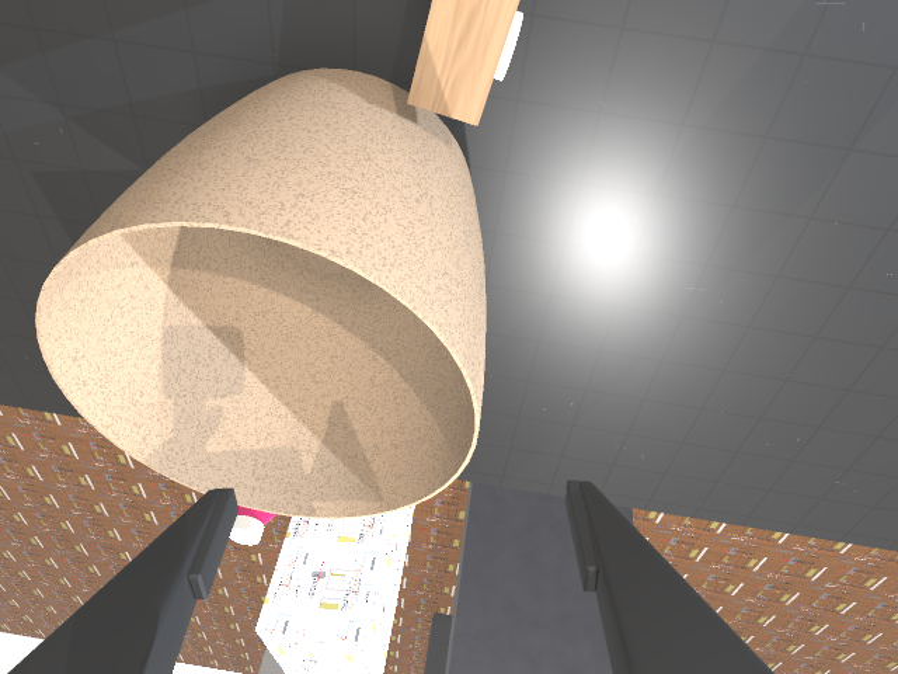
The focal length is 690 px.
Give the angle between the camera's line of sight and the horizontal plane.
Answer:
approx. 44 deg
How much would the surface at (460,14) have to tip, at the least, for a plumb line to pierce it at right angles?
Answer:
approx. 0 deg
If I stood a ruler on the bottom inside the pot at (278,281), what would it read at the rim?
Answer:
approx. 20.1 cm
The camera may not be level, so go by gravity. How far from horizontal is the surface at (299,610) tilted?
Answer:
approx. 90 deg
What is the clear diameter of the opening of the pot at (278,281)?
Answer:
approx. 23.0 cm
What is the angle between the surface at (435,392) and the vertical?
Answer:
approx. 5 deg
